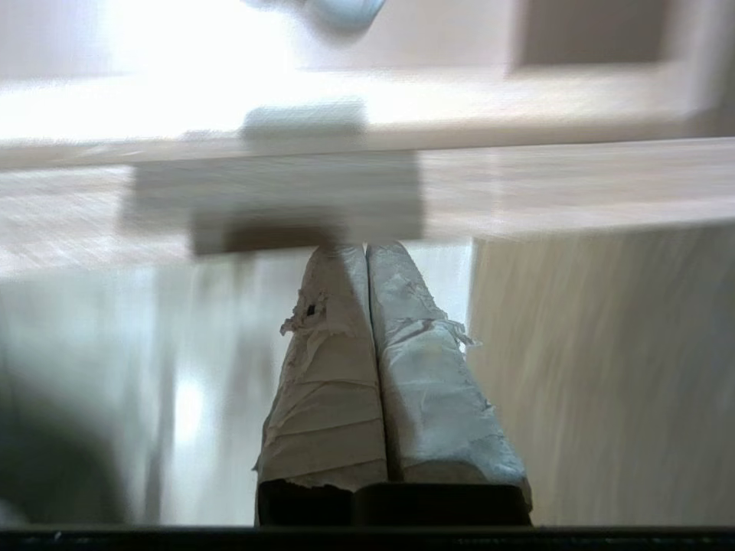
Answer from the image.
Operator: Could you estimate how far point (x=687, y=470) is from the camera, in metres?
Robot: It's 0.355 m away.
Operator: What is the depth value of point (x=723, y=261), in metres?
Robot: Estimated at 0.316 m.
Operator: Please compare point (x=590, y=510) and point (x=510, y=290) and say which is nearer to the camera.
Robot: Point (x=590, y=510), I think.
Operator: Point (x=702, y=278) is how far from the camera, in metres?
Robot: Somewhere near 0.330 m.
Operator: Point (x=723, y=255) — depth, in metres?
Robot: It's roughly 0.317 m from the lens.
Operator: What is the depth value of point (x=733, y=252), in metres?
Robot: Roughly 0.310 m from the viewpoint.
